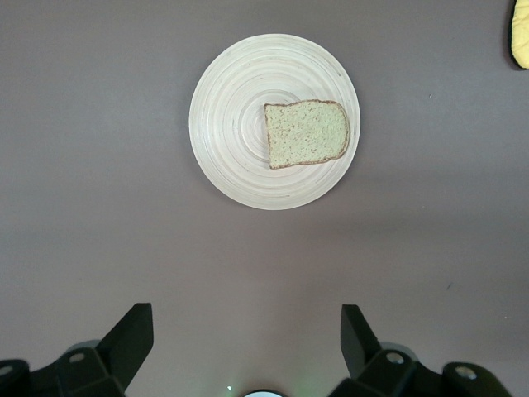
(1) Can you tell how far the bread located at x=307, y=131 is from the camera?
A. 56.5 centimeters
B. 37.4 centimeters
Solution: A. 56.5 centimeters
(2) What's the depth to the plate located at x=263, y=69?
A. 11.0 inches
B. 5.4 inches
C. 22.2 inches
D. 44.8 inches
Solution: C. 22.2 inches
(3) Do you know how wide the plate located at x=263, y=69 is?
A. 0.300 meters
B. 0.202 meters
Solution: A. 0.300 meters
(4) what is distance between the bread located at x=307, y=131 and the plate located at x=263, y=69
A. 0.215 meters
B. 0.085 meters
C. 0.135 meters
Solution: C. 0.135 meters
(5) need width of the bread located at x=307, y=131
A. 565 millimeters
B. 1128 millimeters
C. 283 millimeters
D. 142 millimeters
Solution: D. 142 millimeters
